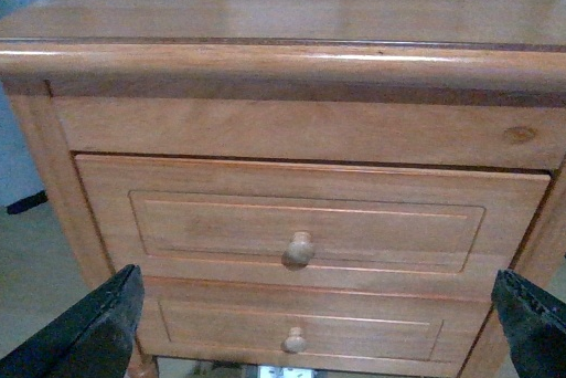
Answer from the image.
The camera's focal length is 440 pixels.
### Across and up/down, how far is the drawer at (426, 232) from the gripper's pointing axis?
Shift 11.5 cm right and 14.3 cm down.

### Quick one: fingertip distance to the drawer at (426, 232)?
It measures 28.9 cm.

